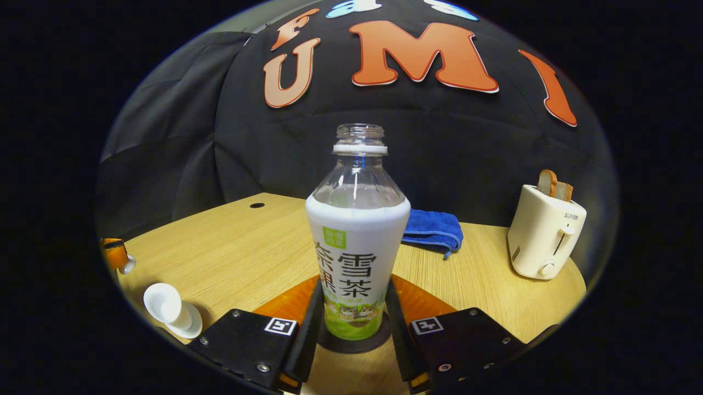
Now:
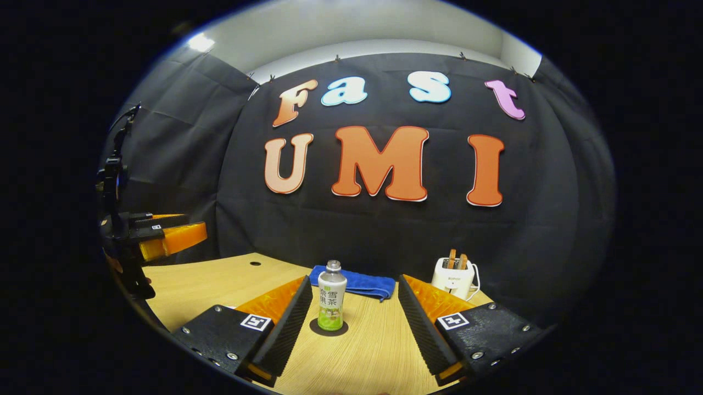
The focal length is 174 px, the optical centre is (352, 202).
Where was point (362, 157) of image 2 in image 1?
[392, 42]
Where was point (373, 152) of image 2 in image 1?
[406, 38]
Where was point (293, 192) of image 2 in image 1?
[298, 99]
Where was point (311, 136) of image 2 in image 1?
[316, 39]
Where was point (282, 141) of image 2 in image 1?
[282, 56]
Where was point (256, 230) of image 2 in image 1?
[261, 165]
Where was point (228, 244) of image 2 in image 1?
[233, 190]
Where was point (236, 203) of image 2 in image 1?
[235, 138]
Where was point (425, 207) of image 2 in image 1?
[498, 103]
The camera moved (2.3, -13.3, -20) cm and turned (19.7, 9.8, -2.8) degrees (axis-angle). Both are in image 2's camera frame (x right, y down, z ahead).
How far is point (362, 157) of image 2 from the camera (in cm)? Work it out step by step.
Same point in image 1: (392, 42)
Lens distortion: too large to triangulate
Depth by eye ~ 54.0 cm
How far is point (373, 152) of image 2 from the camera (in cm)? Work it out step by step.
Same point in image 1: (406, 38)
Lens distortion: too large to triangulate
Depth by eye ~ 52.8 cm
